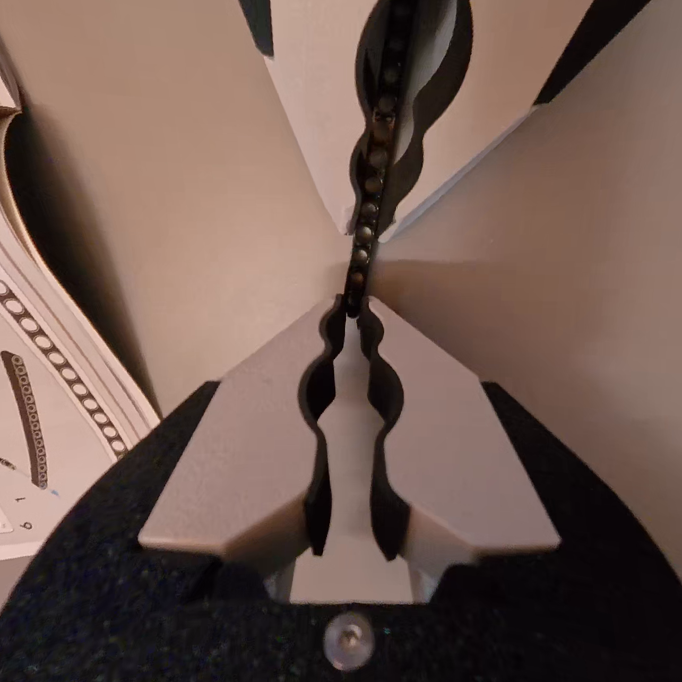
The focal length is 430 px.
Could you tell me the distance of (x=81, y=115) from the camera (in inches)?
6.10

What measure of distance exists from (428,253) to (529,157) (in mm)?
45

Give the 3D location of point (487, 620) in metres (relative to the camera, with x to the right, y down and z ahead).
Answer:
(0.018, 0.034, 0.051)

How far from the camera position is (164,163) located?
157 mm

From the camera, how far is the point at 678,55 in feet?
0.43

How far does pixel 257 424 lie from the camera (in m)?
0.09

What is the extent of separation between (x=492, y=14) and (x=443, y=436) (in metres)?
0.08

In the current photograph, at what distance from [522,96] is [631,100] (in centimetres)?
6.7

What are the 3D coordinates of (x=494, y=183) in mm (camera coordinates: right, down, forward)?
(54, -54, 148)

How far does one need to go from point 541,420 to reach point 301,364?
0.12 meters

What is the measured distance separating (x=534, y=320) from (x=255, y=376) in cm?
11.2

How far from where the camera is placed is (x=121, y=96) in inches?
5.97

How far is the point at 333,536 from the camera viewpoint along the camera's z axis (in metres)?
0.20

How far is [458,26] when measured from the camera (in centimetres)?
9.9

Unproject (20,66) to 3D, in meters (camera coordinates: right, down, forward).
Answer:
(-0.110, -0.094, 0.152)

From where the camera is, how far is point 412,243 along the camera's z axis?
15.6cm

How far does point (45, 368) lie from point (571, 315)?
205 mm

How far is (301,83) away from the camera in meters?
0.10
